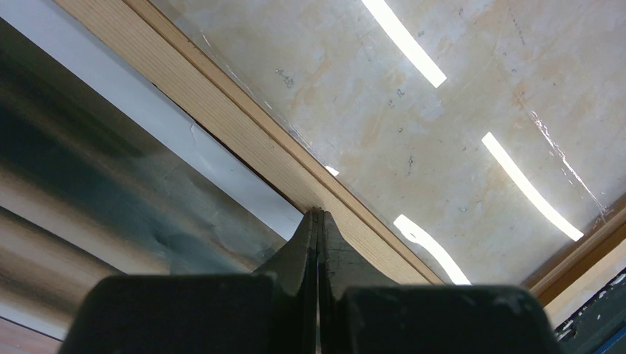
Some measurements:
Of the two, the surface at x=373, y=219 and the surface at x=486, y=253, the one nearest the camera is the surface at x=373, y=219.
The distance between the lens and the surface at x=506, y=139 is 18.6 cm.
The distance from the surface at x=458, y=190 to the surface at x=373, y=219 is 5.6 cm.
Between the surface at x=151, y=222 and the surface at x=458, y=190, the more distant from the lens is the surface at x=458, y=190.
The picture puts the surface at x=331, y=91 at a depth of 15.0 cm.
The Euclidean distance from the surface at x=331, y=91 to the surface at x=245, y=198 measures 6.5 cm.
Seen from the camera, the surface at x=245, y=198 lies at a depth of 15.3 cm.
